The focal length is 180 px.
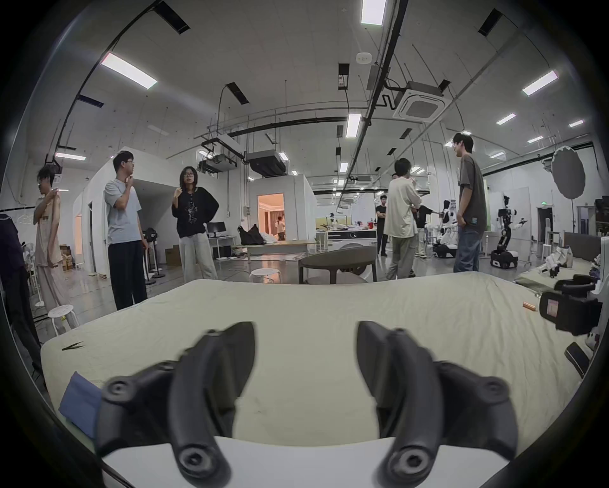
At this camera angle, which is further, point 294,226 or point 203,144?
point 294,226

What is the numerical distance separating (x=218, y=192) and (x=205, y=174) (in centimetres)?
92.1

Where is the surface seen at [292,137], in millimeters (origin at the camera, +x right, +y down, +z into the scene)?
(-574, -4965, 7411)

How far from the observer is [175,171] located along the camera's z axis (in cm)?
418.5

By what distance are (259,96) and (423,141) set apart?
660.7 centimetres

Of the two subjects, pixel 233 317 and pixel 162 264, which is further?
pixel 162 264

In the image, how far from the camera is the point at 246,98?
174.29 inches

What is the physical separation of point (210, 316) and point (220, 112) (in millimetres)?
7208

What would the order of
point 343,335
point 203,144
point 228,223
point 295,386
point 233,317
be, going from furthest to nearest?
point 228,223, point 203,144, point 233,317, point 343,335, point 295,386

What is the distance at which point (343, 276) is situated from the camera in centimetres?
160.8

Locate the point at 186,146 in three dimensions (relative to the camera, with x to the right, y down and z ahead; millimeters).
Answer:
(-5540, -4542, 6397)

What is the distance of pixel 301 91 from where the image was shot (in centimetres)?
441.8

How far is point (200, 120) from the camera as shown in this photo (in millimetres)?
5031

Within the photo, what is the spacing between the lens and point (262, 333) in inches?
20.11

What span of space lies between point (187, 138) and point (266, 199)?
471.7 centimetres

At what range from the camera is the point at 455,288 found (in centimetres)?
67.5

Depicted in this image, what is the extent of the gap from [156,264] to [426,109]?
7.054 meters

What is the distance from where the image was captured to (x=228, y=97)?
4.206 meters

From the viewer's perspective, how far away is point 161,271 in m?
3.806

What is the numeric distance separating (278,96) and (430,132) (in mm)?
6119

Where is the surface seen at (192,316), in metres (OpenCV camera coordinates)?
(-0.444, 0.284, 0.580)

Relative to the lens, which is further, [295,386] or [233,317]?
[233,317]

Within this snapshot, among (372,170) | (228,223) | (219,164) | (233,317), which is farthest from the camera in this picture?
(372,170)
